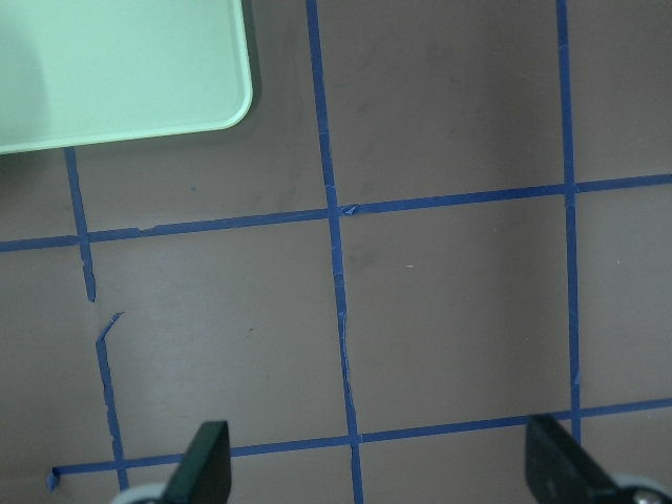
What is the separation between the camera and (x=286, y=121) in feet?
1.527

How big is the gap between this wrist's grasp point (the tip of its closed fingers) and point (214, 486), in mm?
55

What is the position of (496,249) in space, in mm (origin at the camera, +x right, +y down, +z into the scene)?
(161, -4, 495)

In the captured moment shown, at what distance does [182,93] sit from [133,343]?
9.85 inches

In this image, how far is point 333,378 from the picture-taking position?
0.508 m

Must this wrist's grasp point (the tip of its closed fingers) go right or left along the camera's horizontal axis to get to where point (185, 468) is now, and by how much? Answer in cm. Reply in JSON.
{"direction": "left", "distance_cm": 4.9}

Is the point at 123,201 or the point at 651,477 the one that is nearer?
the point at 123,201

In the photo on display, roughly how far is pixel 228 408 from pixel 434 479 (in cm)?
23.6

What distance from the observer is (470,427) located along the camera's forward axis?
0.523 meters

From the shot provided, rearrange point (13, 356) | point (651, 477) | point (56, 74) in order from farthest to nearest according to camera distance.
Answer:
point (651, 477) > point (13, 356) > point (56, 74)

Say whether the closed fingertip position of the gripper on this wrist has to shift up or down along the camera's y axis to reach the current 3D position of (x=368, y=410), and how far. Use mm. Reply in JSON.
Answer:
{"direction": "down", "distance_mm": 107}

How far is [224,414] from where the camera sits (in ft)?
1.665

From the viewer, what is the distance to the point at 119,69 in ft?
1.471

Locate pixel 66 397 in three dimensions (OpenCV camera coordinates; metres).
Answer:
(-0.276, 0.147, 0.496)

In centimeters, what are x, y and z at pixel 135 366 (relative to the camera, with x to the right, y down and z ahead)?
(-20.5, 11.5, 49.5)

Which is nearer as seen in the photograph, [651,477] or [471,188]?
[471,188]

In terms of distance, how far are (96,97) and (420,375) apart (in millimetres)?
418

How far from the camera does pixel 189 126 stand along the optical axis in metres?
0.457

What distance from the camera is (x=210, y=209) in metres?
0.475

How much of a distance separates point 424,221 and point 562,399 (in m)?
0.247

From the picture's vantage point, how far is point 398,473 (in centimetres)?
52.8

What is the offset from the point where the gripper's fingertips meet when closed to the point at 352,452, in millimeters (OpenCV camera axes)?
(4, 154, 361)

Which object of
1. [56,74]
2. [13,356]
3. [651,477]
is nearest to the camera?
[56,74]

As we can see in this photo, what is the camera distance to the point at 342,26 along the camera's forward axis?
17.91 inches

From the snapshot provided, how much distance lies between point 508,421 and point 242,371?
289 mm

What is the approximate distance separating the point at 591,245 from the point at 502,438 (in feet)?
0.742
